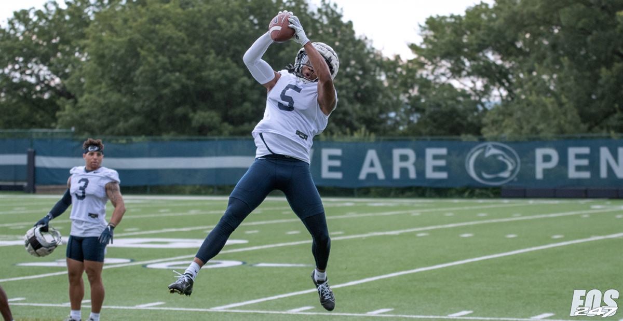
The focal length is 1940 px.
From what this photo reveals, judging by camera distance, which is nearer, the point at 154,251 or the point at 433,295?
the point at 433,295

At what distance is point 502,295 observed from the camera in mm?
22781

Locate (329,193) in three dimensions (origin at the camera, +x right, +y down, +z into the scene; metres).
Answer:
(0.66, 1.21, 71.81)

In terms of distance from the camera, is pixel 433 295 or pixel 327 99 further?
pixel 433 295

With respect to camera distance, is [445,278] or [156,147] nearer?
[445,278]

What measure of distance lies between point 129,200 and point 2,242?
102ft

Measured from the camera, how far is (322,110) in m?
15.1

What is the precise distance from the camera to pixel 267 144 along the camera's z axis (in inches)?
578

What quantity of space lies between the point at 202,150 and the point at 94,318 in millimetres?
54196

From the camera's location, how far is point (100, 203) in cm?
1972

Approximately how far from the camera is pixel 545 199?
214 feet

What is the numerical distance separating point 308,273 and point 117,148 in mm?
47685

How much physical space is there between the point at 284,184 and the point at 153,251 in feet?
60.3

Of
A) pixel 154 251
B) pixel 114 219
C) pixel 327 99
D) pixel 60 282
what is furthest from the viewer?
pixel 154 251

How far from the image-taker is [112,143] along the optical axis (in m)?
74.7

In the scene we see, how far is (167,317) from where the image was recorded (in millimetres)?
20359

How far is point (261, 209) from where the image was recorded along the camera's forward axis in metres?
57.1

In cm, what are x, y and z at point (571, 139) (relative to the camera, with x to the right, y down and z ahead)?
(891, -71, 6631)

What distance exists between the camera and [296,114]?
15.0 m

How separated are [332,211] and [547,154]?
14438mm

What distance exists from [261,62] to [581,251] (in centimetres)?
1792

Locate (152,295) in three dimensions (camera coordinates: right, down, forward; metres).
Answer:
(-1.91, 1.62, 23.20)

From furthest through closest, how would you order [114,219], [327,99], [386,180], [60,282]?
1. [386,180]
2. [60,282]
3. [114,219]
4. [327,99]
